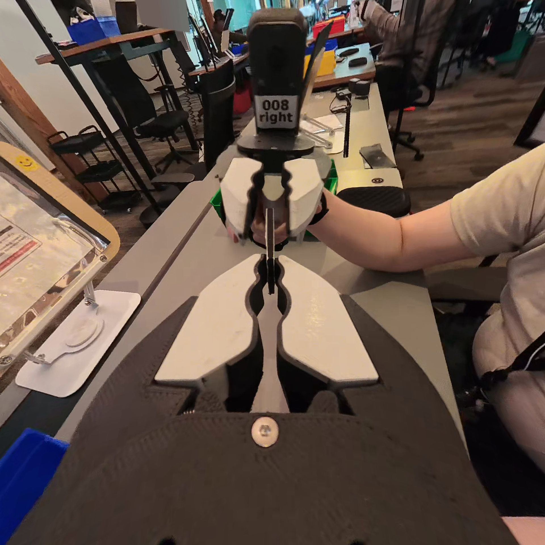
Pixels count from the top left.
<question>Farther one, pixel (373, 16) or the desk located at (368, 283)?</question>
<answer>Looks like pixel (373, 16).</answer>
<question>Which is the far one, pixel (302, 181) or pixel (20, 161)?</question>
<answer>Pixel (20, 161) is the farther one.</answer>
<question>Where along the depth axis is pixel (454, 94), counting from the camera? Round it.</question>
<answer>The camera is 2.93 m from pixel (454, 94).</answer>
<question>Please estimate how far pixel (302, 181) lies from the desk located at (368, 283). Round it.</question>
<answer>Estimated: 0.34 m.</answer>
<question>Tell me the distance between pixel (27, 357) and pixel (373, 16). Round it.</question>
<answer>2.83 m or so.</answer>
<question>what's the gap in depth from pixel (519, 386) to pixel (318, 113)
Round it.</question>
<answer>Roughly 0.97 m farther from the camera.</answer>
